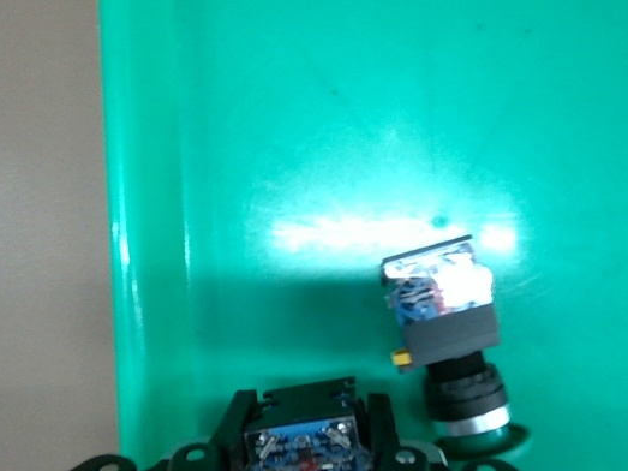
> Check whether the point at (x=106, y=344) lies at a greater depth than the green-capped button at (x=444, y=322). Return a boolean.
True
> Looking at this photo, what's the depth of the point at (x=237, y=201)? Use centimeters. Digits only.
19.8
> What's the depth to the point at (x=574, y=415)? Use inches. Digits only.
6.9
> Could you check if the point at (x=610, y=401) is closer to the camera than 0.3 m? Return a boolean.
True
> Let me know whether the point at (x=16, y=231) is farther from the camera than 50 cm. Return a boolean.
False
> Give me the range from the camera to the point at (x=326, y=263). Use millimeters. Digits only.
192
